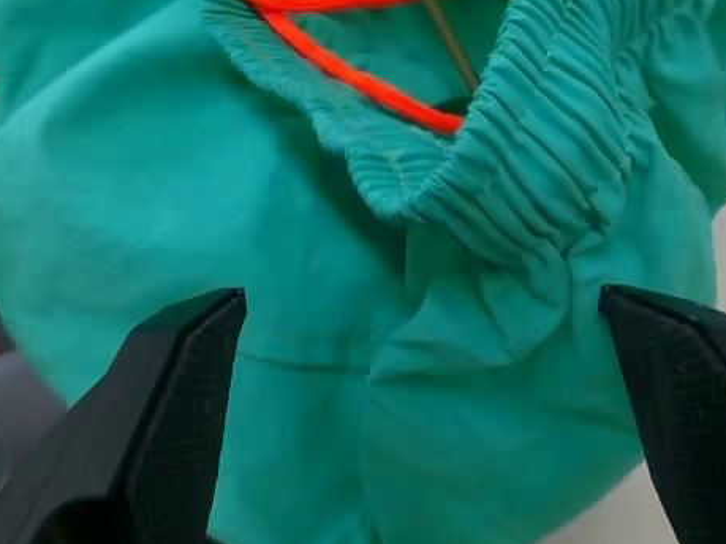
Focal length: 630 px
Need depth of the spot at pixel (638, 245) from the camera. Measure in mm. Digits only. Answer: 107
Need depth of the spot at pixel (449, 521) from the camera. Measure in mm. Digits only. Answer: 120
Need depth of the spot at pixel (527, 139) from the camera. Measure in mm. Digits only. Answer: 91
